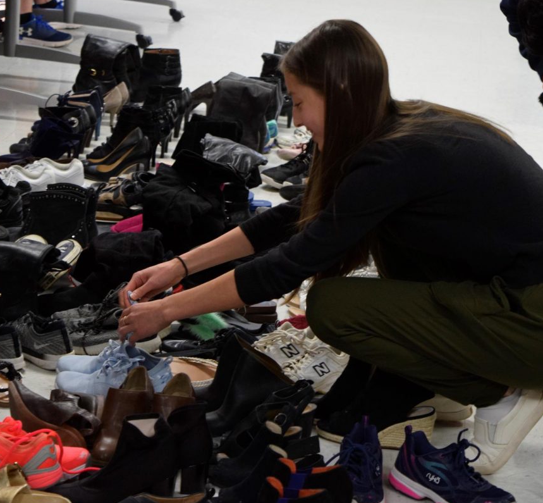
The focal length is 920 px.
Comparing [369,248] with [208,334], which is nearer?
[369,248]

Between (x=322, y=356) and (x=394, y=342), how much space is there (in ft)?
0.94

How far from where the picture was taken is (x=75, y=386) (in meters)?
2.11

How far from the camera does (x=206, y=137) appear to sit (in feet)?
12.4

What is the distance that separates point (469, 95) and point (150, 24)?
284cm

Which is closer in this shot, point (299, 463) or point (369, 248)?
point (299, 463)

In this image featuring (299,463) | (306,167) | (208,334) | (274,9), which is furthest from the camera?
(274,9)

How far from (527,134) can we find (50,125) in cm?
295

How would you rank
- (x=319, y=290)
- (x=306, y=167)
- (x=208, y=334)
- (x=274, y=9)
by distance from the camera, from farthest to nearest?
(x=274, y=9), (x=306, y=167), (x=208, y=334), (x=319, y=290)

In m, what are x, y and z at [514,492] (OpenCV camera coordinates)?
(0.53, 0.53, 2.02)

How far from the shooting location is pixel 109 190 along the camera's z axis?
3442 millimetres

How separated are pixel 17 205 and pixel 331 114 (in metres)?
1.50

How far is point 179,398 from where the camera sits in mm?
1914

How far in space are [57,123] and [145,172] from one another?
1.85 feet

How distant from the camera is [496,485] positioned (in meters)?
2.06

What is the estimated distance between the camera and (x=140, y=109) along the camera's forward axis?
4.04 metres

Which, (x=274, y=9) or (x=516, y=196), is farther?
(x=274, y=9)

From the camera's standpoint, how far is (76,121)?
3.93 m

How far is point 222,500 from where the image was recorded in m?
1.71

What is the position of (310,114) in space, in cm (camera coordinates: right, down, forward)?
(8, -29, 193)

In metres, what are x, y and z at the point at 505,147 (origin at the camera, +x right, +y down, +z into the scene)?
(0.50, -0.22, 1.97)

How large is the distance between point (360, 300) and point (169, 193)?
117 cm

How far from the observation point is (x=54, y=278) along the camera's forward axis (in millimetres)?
2689
